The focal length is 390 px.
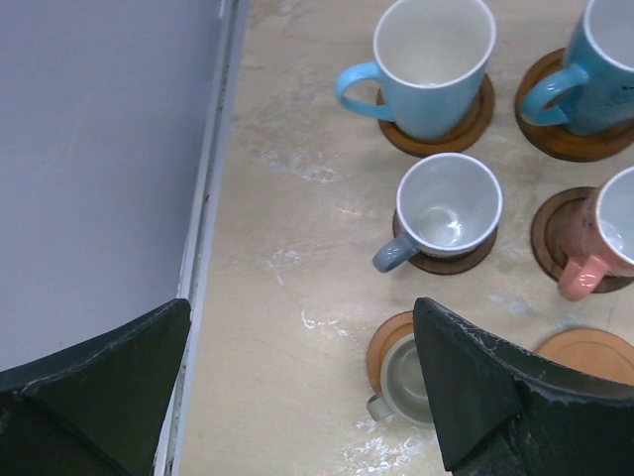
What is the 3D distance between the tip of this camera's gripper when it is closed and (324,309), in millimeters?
211

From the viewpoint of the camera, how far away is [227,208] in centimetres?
39.8

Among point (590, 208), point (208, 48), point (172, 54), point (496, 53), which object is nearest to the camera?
point (590, 208)

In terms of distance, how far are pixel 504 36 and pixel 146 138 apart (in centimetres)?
36.7

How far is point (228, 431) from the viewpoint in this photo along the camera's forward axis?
1.148 feet

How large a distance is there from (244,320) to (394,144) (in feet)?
0.730

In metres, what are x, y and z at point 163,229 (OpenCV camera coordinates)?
(-0.166, -0.012, 0.404)

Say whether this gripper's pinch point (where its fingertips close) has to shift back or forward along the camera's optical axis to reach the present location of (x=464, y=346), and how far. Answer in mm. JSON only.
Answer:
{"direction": "back", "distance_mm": 51}

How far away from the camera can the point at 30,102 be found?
26.4 cm

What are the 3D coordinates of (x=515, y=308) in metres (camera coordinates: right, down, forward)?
(0.163, 0.057, 0.322)

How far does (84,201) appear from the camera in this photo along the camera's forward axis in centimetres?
30.9

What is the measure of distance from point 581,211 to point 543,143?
9.9 centimetres

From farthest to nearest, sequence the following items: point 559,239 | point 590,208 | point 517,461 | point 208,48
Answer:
1. point 208,48
2. point 559,239
3. point 590,208
4. point 517,461

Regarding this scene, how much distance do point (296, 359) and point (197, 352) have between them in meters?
0.100

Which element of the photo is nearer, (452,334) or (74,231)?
(452,334)

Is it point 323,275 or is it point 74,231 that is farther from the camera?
point 323,275

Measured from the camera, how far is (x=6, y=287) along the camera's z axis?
9.91 inches

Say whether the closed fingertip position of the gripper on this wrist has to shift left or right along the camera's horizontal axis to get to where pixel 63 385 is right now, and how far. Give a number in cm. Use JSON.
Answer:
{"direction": "left", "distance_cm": 4.2}

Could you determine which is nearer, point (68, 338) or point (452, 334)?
point (452, 334)

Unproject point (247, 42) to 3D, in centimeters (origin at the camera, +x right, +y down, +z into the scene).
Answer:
(-8.6, -22.9, 44.0)

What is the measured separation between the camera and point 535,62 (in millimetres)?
354

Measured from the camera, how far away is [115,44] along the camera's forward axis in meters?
0.335

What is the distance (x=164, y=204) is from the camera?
40.5 cm

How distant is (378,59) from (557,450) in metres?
0.268

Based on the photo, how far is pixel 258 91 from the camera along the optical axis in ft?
1.384

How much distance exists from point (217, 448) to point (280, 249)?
19.1 cm

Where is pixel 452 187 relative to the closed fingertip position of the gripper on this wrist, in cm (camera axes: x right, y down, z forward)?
(11.0, -6.7, 15.3)
